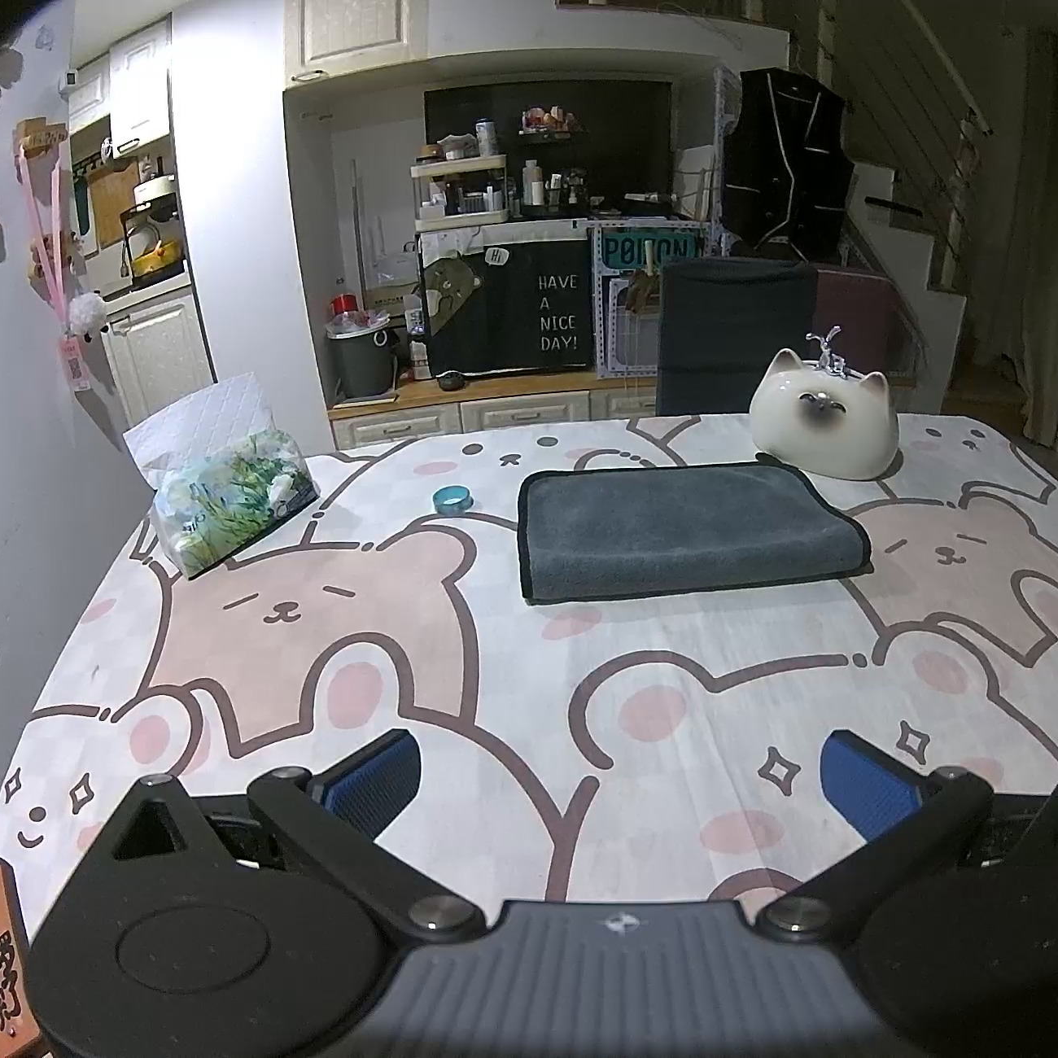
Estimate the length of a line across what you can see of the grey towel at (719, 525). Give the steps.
Physical size ≈ 30.2 cm
Opposite edges: (519, 539), (847, 517)
Size in the image = √((847 - 519)² + (539 - 517)²) = 329 px
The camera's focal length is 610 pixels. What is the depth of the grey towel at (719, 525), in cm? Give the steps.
Depth = focal length · physical size / size in the image = 610 · 30.2 / 329 = 56.0 cm
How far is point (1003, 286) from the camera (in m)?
2.401
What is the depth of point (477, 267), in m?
1.898
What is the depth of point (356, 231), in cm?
196.7
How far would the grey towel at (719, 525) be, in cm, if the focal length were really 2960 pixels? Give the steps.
Depth = focal length · physical size / size in the image = 2960 · 30.2 / 329 = 271.7 cm
